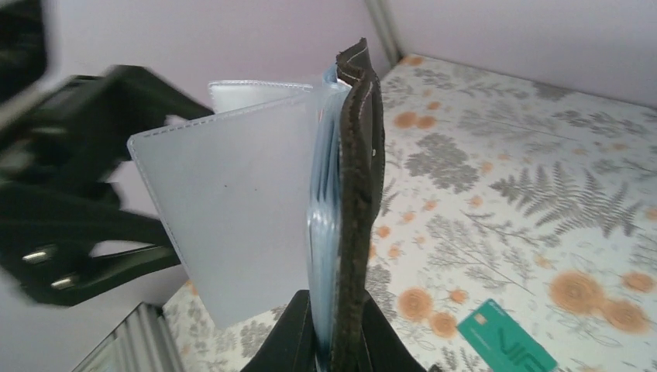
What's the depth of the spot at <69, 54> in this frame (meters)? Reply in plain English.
The range from the camera to the spot at <69, 54> is 0.415 meters.
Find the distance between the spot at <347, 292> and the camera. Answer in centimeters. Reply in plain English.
From the viewpoint of this photo, the spot at <347, 292> is 6.7 centimeters away.
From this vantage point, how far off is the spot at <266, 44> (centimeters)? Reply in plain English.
Relative to the camera, the spot at <266, 44> sits at a depth of 55.6 centimeters.
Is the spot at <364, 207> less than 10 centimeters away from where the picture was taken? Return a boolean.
True
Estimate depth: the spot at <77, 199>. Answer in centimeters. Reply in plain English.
Along the camera's viewing axis, the spot at <77, 199> is 13.6 centimeters out.
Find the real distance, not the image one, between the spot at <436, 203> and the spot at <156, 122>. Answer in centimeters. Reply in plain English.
The vector from the spot at <436, 203> to the spot at <156, 122> has a length of 38.4 centimeters.
